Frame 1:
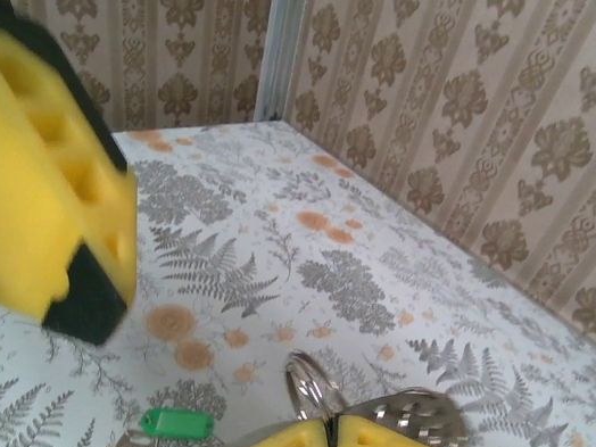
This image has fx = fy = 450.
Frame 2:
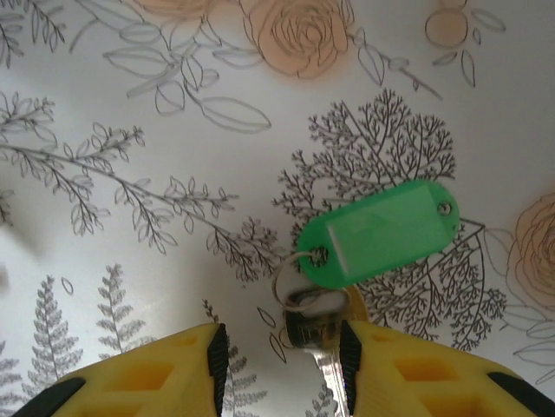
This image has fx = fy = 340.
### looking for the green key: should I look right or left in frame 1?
left

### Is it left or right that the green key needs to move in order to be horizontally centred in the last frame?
left

